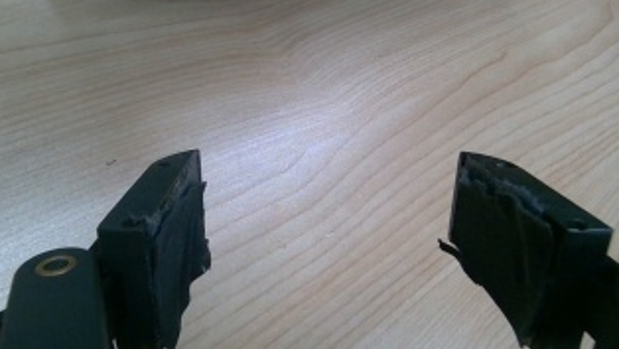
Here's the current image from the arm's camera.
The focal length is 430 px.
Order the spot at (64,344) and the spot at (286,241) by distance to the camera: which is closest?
the spot at (64,344)
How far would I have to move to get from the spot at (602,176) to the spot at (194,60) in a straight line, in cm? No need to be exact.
roughly 24 centimetres
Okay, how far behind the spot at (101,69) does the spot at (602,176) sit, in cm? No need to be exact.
roughly 9 centimetres
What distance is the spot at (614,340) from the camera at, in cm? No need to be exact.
roughly 7 centimetres
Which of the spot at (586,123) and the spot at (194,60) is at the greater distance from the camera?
the spot at (586,123)
